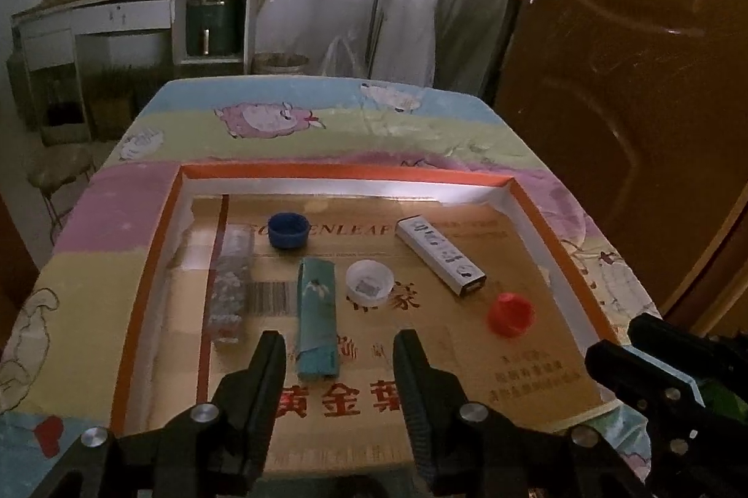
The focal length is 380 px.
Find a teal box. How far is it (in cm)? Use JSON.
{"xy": [317, 316], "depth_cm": 21.2}
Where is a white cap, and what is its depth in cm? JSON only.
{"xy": [370, 281], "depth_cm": 23.7}
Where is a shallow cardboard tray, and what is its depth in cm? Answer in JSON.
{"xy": [143, 281], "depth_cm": 19.7}
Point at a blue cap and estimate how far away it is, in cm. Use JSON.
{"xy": [288, 230], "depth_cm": 27.0}
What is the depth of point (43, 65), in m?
1.22
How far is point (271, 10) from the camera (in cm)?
165.5
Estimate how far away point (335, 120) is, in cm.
44.2
